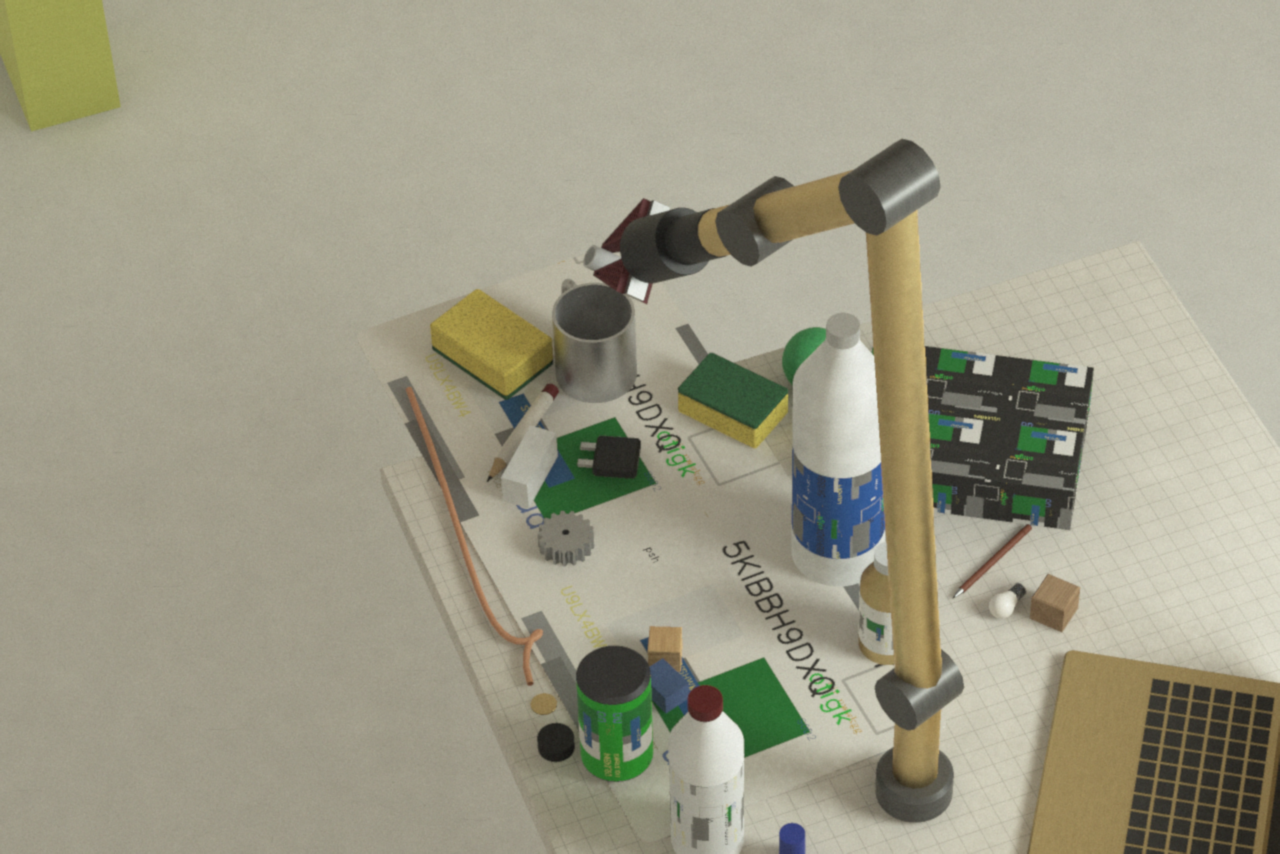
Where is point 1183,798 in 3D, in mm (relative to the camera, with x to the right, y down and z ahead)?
(484, 331, 3299)

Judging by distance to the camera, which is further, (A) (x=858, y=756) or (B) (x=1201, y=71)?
(B) (x=1201, y=71)

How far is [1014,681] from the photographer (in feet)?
11.18

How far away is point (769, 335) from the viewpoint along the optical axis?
481.2cm

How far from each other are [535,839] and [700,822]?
108.5cm

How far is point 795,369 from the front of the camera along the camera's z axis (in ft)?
11.85

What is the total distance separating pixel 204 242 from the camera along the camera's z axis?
4951mm

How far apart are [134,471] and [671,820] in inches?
62.75

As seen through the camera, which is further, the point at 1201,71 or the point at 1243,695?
the point at 1201,71

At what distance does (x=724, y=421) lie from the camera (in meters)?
3.60

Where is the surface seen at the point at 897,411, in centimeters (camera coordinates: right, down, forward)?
(20.5, -1.2, 295.6)

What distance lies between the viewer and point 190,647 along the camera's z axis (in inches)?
176.74

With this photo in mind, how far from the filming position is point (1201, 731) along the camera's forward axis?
3.35 metres

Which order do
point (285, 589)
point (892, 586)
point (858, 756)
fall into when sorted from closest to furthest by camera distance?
point (892, 586), point (858, 756), point (285, 589)

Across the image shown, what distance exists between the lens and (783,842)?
3251mm

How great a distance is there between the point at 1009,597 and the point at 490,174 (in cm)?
174.2

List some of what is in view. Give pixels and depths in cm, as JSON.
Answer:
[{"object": "can", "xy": [615, 713], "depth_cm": 326.0}]

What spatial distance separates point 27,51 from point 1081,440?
1994 mm
